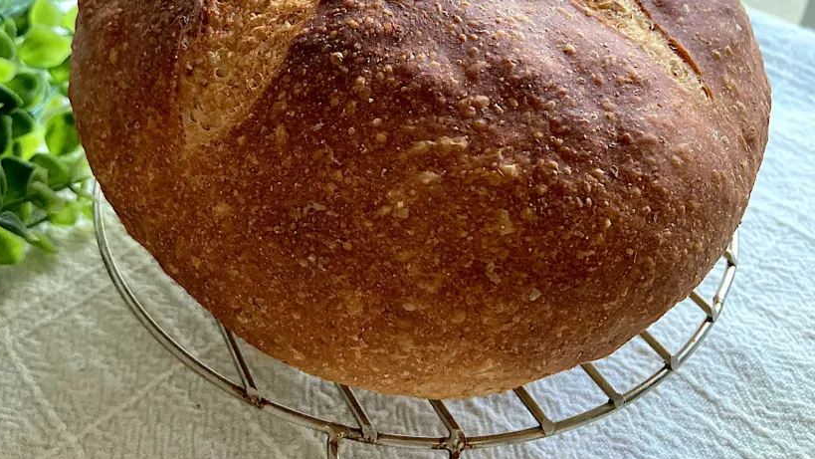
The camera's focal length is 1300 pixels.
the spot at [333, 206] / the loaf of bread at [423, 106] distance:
0.036 meters.
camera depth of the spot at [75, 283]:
0.452 meters.
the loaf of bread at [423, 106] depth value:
0.349 meters.
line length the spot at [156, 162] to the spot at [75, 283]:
0.097 meters.
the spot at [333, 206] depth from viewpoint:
0.347 meters.
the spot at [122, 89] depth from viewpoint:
0.384 meters.
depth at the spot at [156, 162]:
0.374 meters.
